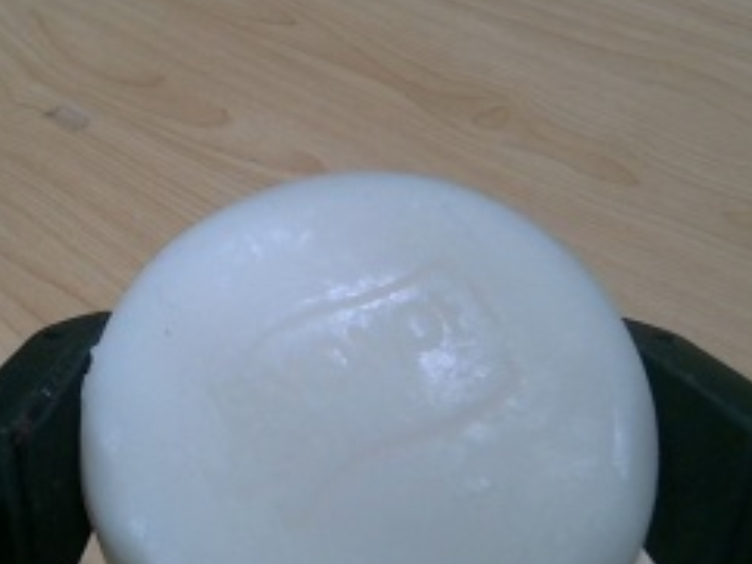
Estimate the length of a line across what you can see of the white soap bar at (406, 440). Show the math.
True span ~ 6.2 cm
Edges: (82, 440), (653, 440)
Span in the image = 653 - 82 = 571 px
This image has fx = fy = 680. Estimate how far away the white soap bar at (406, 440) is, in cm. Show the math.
Distance from the camera = focal length * true span / span in the image = 680 * 6.2 / 571 = 7.4 cm
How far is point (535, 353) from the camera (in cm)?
7.4
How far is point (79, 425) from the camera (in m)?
0.080
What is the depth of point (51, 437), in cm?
7.3
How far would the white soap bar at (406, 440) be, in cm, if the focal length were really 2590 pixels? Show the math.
Distance from the camera = focal length * true span / span in the image = 2590 * 6.2 / 571 = 28.1 cm
